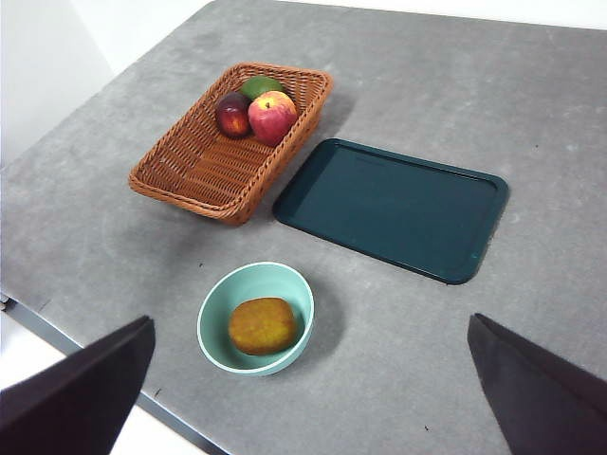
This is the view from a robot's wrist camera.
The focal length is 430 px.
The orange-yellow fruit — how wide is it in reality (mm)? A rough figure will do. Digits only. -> 69
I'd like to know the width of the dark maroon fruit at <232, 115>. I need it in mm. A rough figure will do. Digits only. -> 47
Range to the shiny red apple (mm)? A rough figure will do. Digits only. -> 591
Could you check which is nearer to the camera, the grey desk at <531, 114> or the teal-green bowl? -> teal-green bowl
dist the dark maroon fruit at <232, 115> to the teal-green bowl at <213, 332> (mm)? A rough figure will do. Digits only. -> 333
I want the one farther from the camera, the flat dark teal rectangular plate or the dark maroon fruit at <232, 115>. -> dark maroon fruit
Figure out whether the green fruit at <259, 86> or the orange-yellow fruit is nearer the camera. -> orange-yellow fruit
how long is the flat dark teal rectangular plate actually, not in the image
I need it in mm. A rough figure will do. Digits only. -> 269
